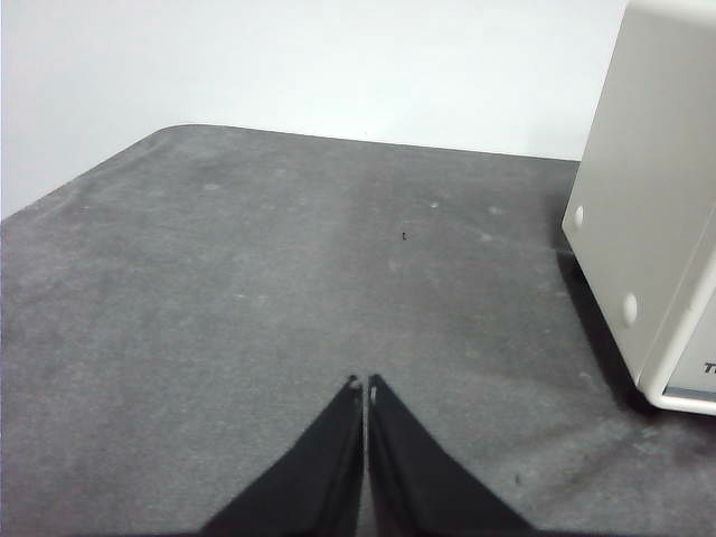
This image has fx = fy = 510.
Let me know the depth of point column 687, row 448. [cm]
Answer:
around 27.0 cm
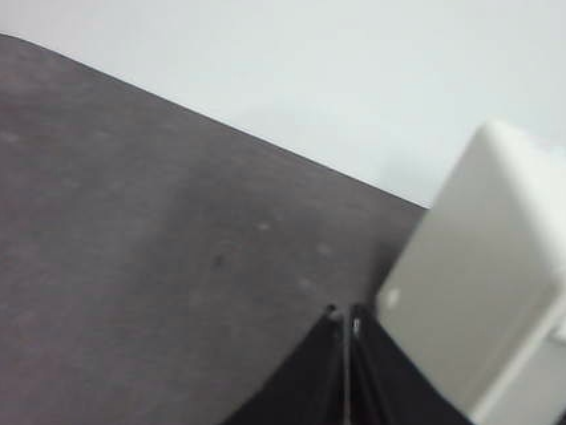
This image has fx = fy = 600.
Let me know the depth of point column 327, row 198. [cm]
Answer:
around 68.3 cm
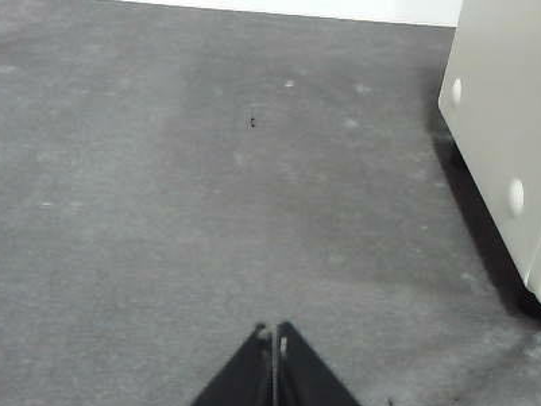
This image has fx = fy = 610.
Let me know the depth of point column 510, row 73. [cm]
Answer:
around 30.7 cm
